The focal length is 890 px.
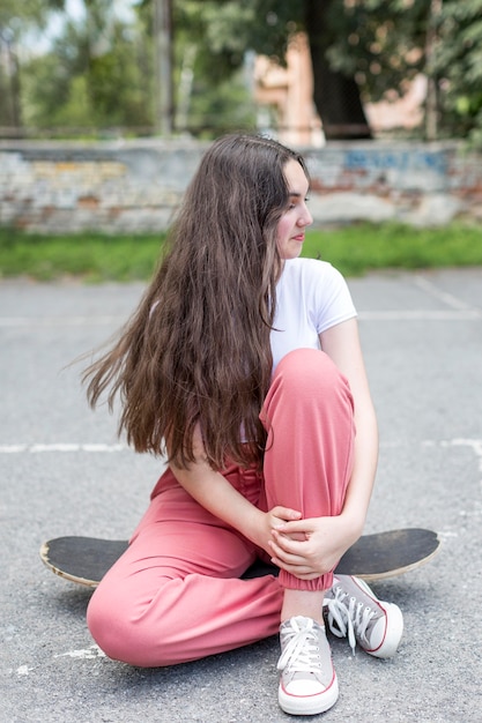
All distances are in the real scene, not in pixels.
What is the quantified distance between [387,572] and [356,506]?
398 millimetres

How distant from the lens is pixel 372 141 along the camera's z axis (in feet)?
34.5

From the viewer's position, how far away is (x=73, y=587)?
8.41 feet

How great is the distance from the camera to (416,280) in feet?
27.9

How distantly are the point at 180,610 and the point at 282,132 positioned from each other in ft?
34.0

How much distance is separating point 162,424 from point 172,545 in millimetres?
288

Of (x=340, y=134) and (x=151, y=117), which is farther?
(x=151, y=117)

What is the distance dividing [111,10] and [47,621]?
2024 centimetres

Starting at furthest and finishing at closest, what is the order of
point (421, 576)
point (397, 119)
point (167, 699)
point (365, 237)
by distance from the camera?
point (397, 119)
point (365, 237)
point (421, 576)
point (167, 699)

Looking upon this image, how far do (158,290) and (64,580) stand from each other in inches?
38.0

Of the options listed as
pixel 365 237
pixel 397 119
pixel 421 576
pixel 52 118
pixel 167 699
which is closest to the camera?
pixel 167 699

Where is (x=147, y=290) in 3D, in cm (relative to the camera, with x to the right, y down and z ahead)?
(-24, -18, 226)

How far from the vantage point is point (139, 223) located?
10.2m

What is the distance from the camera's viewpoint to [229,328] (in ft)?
6.79

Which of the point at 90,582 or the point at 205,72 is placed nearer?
the point at 90,582

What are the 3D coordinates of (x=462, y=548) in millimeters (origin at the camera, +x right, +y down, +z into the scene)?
(686, 577, 2750)

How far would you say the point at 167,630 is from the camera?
6.29 feet

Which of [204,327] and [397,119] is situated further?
[397,119]

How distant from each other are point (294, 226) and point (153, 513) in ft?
2.65

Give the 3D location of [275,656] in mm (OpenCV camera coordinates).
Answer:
(82, 701, 2111)

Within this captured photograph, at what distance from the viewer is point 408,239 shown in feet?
32.1

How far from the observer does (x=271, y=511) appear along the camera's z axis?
1.97 m

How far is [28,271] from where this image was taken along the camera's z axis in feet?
29.5
